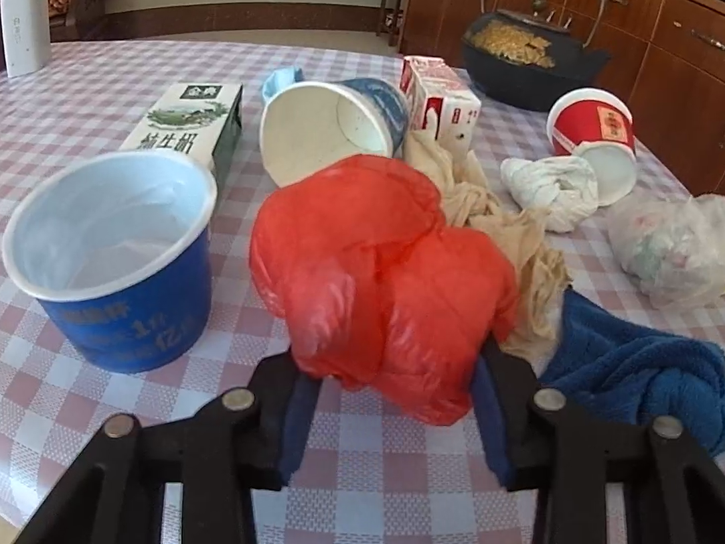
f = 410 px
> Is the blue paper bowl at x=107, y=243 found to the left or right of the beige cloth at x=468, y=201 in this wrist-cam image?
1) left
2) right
1
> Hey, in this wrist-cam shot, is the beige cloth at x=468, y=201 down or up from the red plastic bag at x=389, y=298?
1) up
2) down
1
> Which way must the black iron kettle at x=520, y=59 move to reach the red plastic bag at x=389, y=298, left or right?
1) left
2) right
1
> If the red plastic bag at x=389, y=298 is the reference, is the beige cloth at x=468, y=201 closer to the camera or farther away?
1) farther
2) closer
1
